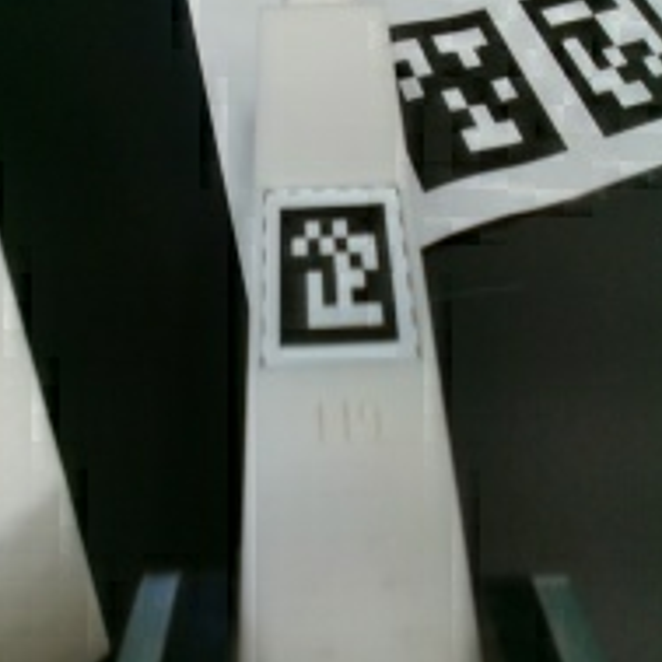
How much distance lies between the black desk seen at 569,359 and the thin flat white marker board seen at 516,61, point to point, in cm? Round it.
About 8 cm, straight-line.
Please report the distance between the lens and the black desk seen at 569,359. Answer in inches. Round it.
5 in or so.
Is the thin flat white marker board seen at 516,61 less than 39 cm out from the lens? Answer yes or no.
Yes.
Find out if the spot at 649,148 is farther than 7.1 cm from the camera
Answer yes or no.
Yes.
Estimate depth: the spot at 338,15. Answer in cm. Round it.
13 cm, roughly.
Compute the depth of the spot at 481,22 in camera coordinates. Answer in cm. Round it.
The camera is 20 cm from the spot at 481,22.
